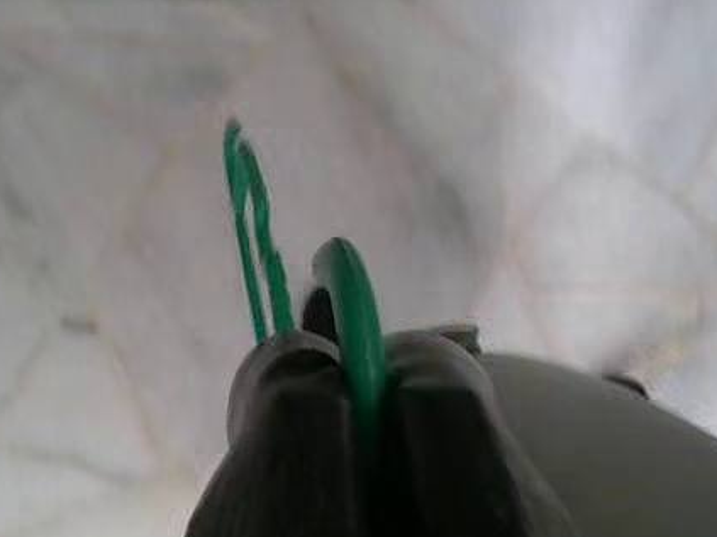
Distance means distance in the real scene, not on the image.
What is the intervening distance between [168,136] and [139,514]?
0.355 meters

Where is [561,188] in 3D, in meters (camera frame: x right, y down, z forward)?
(0.196, -0.077, 0.689)

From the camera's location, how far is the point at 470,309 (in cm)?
66.9

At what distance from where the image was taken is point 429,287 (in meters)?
0.664

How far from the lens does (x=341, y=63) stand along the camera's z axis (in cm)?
66.5

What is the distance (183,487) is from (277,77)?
0.395m

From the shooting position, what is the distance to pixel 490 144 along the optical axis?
2.237 feet

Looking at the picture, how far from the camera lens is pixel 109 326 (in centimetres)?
62.3

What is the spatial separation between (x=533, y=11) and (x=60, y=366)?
565mm

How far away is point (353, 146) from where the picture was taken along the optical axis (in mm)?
662

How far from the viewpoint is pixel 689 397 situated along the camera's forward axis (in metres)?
0.691

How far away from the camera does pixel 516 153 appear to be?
2.247 ft

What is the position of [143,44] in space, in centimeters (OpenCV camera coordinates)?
(-20.1, -20.8, 64.1)

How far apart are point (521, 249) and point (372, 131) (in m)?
0.183

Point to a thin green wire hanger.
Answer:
(348,304)
